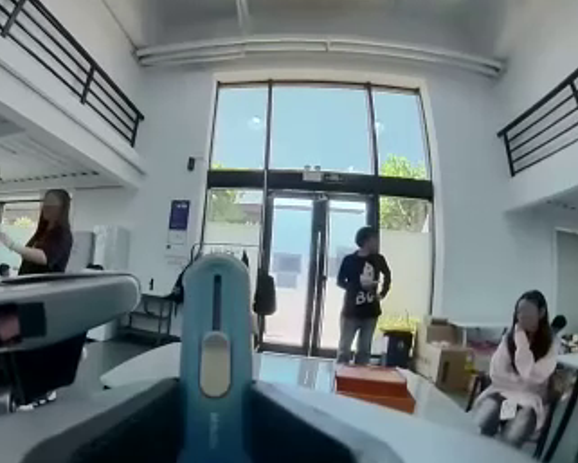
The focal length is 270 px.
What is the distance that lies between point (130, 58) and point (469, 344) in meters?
6.37

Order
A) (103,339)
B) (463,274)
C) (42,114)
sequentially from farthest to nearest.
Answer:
(463,274) > (103,339) > (42,114)

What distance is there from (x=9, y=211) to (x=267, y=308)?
226.17 inches

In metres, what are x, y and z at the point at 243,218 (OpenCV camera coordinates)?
(-0.663, -0.193, 4.019)

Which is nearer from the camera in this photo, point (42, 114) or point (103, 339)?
point (42, 114)

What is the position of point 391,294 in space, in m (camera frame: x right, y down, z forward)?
(1.520, 0.893, 3.942)

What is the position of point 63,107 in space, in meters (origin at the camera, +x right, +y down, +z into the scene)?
(-2.192, -1.345, 2.049)

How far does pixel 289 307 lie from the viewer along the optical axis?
3.89m

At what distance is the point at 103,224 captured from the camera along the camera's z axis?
3656 millimetres

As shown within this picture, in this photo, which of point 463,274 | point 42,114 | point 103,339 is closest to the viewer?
point 42,114

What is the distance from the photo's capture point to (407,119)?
4.38 m

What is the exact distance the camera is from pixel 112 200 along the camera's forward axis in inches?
146.75

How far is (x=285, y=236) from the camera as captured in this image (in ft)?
13.25

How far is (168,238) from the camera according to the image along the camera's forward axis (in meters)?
3.66

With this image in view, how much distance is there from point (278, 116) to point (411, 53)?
92.95 inches

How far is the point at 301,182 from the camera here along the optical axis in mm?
4094

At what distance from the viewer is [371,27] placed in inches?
159.92

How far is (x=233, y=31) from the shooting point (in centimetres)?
401.7

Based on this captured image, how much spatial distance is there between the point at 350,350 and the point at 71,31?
18.131 feet

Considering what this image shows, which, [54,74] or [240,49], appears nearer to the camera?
[54,74]

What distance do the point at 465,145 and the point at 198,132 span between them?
4073 millimetres

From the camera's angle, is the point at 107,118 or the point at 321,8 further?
the point at 321,8

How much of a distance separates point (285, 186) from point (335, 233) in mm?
1011
